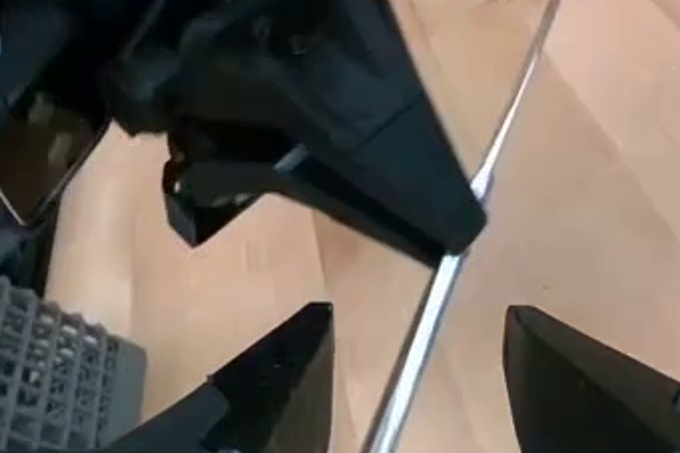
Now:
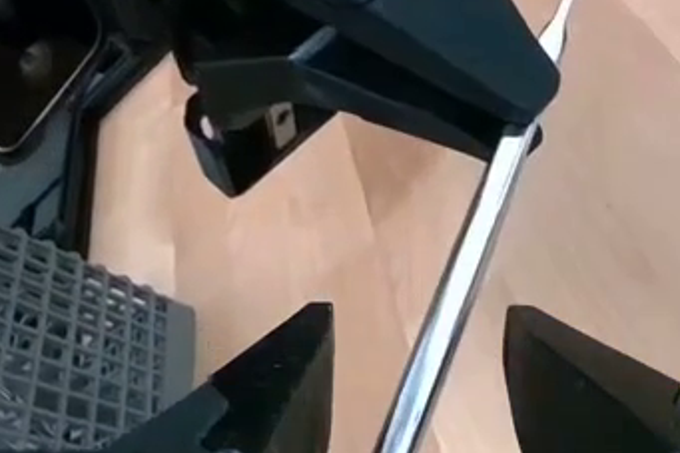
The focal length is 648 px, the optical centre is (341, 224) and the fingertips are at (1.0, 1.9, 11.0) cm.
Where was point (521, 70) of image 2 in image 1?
[459, 215]
